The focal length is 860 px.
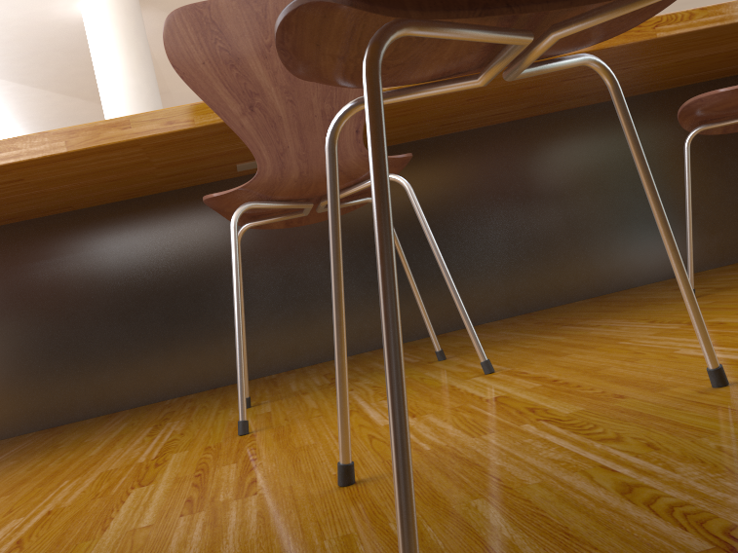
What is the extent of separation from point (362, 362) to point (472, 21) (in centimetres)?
157

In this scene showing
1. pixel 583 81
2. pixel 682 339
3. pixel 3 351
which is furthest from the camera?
pixel 3 351

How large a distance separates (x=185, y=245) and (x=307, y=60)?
1.74 metres

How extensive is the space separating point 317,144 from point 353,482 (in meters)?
0.72

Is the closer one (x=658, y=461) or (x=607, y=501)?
(x=607, y=501)

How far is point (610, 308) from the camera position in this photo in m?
2.08

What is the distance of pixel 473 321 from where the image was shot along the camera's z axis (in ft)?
8.11

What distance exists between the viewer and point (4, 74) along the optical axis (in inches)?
293

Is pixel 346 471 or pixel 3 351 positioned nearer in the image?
pixel 346 471

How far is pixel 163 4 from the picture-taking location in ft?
22.1

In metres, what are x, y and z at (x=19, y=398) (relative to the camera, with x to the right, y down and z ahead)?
(-0.92, 0.32, 2.31)

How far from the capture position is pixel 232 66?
140cm

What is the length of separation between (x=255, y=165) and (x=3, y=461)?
3.09 ft

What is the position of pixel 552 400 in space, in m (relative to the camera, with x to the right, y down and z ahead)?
(0.22, 0.15, 1.06)

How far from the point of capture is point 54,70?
763 centimetres

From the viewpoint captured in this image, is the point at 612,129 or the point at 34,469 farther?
the point at 612,129

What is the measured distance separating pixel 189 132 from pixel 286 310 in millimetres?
805

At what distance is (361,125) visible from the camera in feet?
4.74

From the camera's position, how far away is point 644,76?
7.40ft

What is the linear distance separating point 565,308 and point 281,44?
5.95ft

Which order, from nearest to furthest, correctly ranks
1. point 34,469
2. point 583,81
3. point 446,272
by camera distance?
point 446,272
point 34,469
point 583,81

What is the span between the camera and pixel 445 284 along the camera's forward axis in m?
2.47

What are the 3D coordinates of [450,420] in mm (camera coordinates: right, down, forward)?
(103, 180, 1084)
